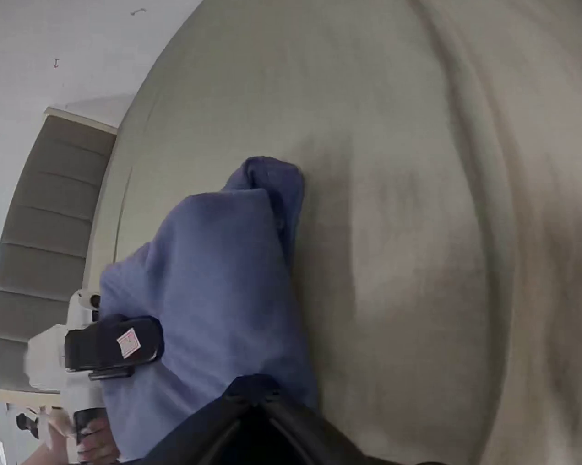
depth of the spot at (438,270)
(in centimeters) It's about 8.2 cm away.
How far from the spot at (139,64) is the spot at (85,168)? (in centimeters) About 47.4 cm.
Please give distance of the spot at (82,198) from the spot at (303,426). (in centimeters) Close to 108.9 cm.
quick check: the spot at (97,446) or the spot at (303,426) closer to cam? The spot at (303,426) is closer.
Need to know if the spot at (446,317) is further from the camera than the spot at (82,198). Nope.
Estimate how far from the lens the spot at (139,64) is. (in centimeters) The depth is 76.2 cm.
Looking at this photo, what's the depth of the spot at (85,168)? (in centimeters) Around 82.1 cm.
